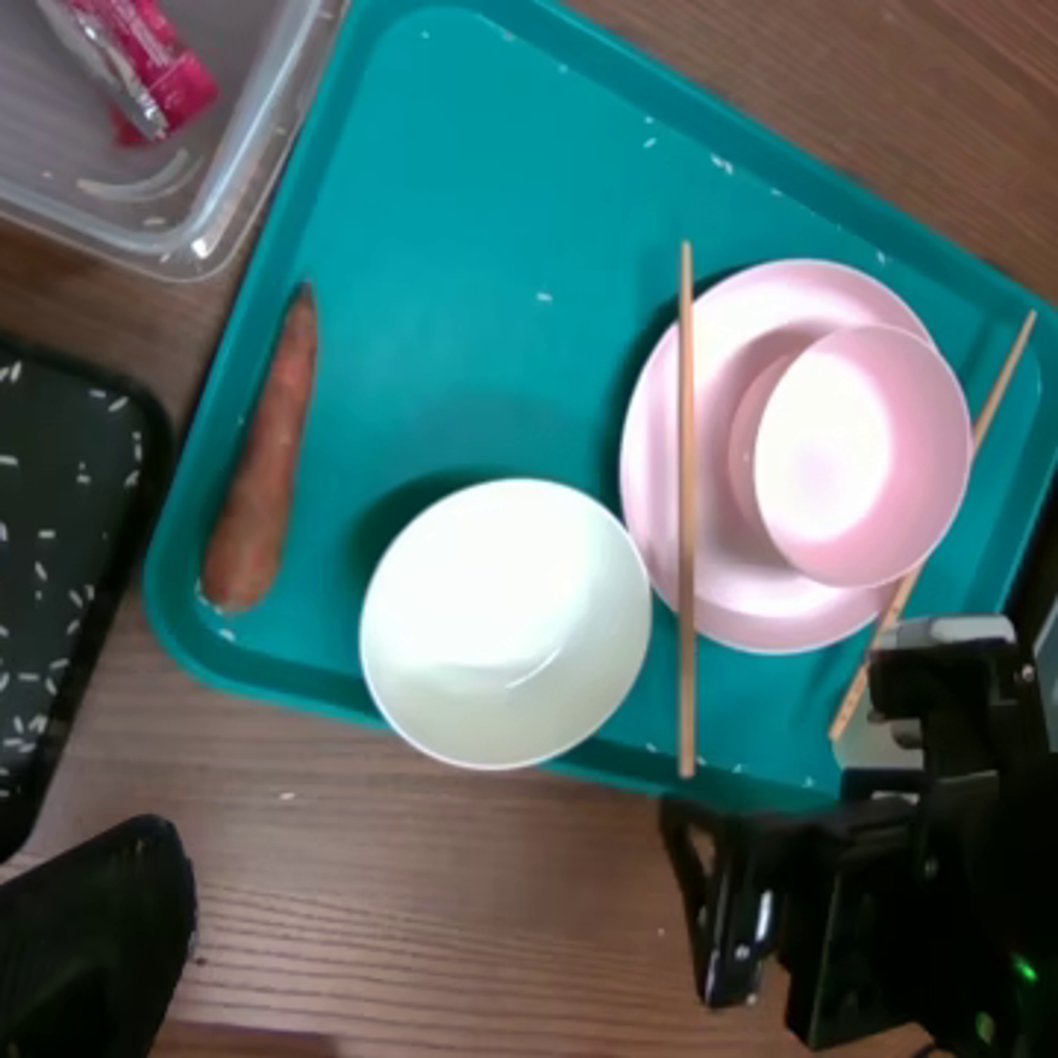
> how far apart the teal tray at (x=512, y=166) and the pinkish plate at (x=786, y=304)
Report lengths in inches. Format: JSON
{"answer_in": 5.4}
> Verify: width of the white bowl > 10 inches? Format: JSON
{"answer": false}
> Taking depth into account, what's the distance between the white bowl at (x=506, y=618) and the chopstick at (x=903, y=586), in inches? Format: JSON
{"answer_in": 8.0}
